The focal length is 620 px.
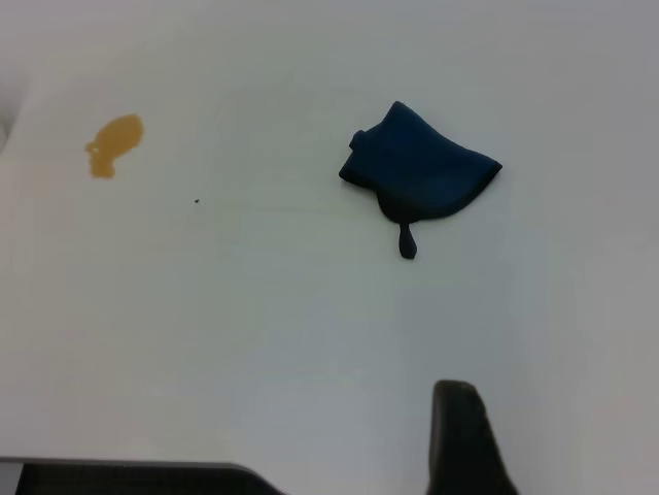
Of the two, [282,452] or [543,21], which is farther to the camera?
[543,21]

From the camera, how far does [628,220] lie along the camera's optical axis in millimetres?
556

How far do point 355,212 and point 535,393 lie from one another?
0.717ft

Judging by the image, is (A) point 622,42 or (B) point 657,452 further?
(A) point 622,42

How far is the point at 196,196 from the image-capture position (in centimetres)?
60.1

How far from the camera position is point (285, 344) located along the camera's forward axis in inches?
20.26

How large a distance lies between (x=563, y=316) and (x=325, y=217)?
0.724 feet

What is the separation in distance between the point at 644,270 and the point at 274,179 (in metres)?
0.336

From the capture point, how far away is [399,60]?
2.236ft

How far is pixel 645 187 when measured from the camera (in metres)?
0.573

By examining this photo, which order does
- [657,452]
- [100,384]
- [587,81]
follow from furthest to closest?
[587,81], [100,384], [657,452]

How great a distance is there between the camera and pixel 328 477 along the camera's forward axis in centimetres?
45.7

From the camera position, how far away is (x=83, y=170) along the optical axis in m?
0.628

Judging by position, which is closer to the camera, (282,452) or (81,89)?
(282,452)

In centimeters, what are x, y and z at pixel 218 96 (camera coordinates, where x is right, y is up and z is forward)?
(-11.2, 16.7, 67.0)

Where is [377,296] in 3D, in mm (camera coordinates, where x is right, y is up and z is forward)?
(45, -37, 532)

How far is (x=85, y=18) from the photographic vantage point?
0.754 metres

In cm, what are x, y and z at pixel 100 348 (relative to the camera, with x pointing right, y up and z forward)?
(-18.6, -7.9, 52.5)

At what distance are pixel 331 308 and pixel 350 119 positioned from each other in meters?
0.217

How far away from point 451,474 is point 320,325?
43.2cm

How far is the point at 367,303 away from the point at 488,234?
0.128 m

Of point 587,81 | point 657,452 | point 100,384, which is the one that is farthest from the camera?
point 587,81

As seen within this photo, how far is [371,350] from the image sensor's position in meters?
0.507
